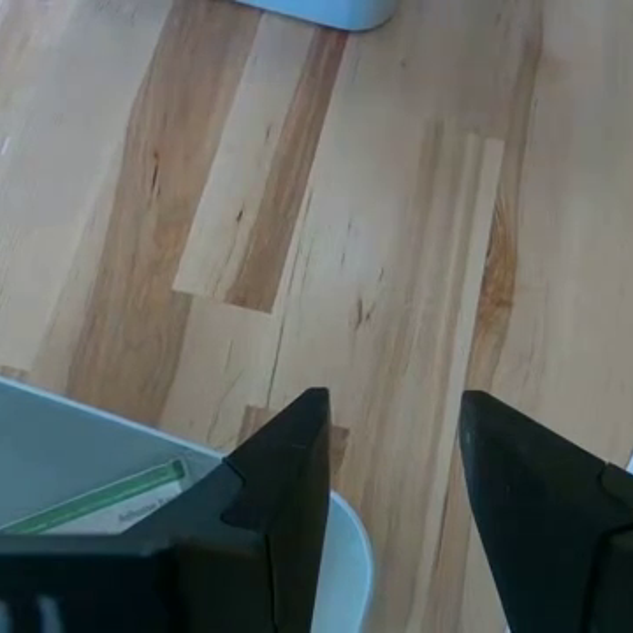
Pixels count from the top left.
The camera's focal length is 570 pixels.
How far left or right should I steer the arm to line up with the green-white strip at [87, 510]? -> 11.1 centimetres to the left
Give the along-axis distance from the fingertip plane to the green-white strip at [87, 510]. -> 8.0 centimetres
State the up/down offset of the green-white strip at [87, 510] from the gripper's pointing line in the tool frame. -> 8.5 centimetres down
